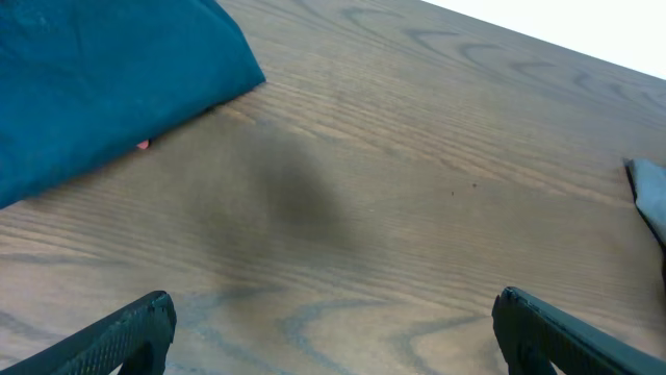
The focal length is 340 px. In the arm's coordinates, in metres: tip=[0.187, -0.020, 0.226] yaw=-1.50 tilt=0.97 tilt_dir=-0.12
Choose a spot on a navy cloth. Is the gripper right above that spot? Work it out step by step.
Navy cloth: pixel (119, 66)
Spot straight below the gripper: (261, 346)
Offset right in the image ≈ -0.156 m
Offset up in the image ≈ 0.222 m
Image right, in the arm's axes = (cos(yaw), sin(yaw)) = (cos(-1.50), sin(-1.50)) = (0.071, -0.997)
Image up, in the arm's axes = (-sin(yaw), cos(yaw)) = (0.997, 0.071)
Move = offset right * image right + offset up * image up = -0.156 * (0.071, -0.997) + 0.222 * (0.997, 0.071) = (0.210, 0.171) m
Goal = tip + move = (0.187, -0.020) + (0.210, 0.171) = (0.397, 0.151) m
Length of the move = sqrt(0.210^2 + 0.171^2) = 0.271 m
Lined up (within 0.02 m)? 0.271 >= 0.02, so no
